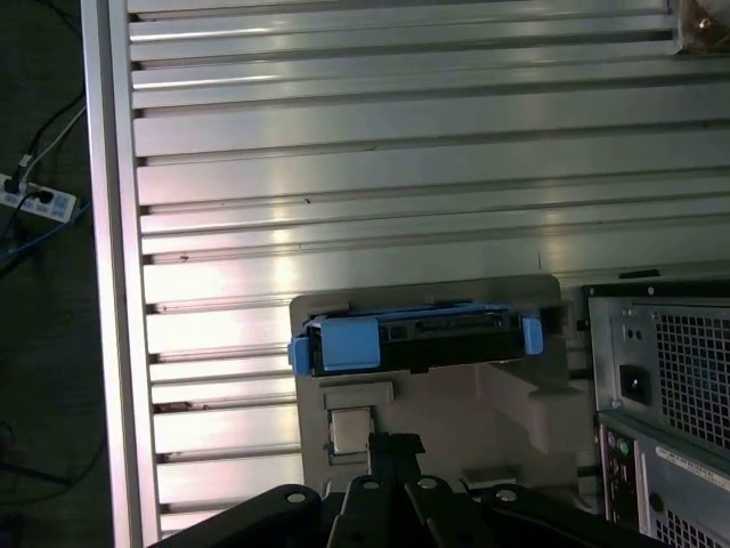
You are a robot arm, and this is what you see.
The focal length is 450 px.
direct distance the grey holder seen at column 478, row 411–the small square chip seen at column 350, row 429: 102 mm
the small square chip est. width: 32 mm
